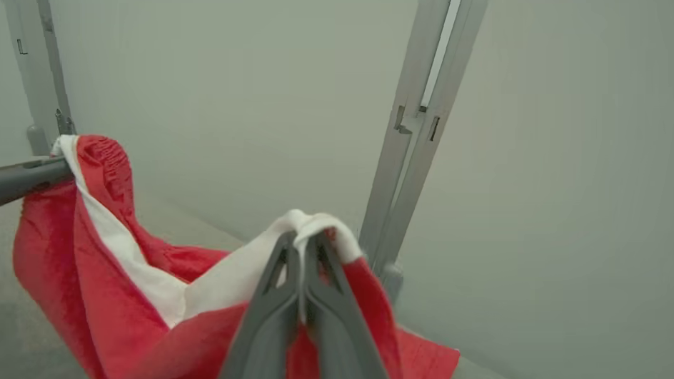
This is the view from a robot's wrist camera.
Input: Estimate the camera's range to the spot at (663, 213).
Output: Depth: 43.9 centimeters.
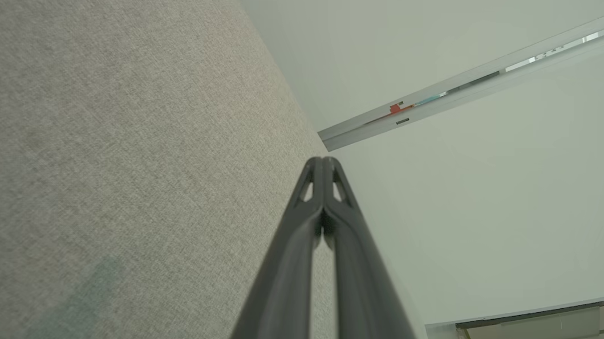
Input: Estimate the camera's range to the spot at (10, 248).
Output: Depth: 11.7 centimeters.
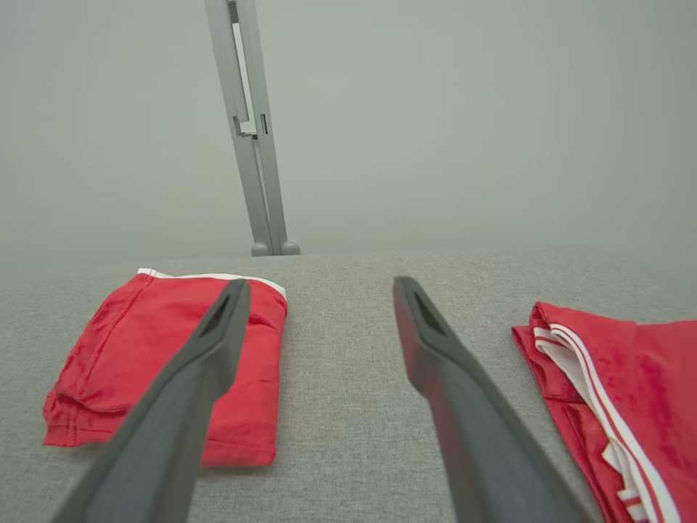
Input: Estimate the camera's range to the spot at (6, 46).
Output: Depth: 56.1 centimeters.
